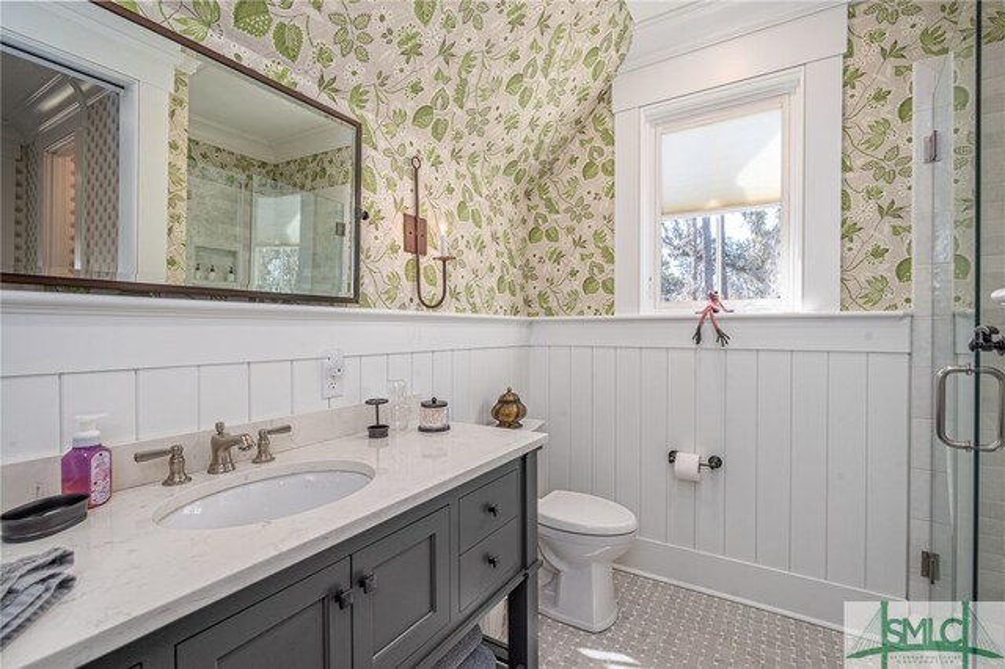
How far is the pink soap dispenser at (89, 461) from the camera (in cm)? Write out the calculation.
Edge pixels: (92, 414), (92, 508)
Physical size ≈ 17.2 cm
Size in pixels = 508 - 414 = 94 px
Focal length ≈ 470 px
Depth = focal length * physical size / size in pixels = 470 * 17.2 / 94 = 86.0 cm
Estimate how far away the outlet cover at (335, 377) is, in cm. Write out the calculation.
Edge pixels: (334, 350), (333, 398)
Physical size ≈ 14.6 cm
Size in pixels = sqrt((334 - 333)^2 + (398 - 350)^2) = 48 px
Depth = focal length * physical size / size in pixels = 470 * 14.6 / 48 = 143.0 cm
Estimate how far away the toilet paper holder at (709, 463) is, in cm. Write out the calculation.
Edge pixels: (667, 456), (722, 463)
Physical size ≈ 24.5 cm
Size in pixels = sqrt((722 - 667)^2 + (463 - 456)^2) = 55 px
Depth = focal length * physical size / size in pixels = 470 * 24.5 / 55 = 209.4 cm
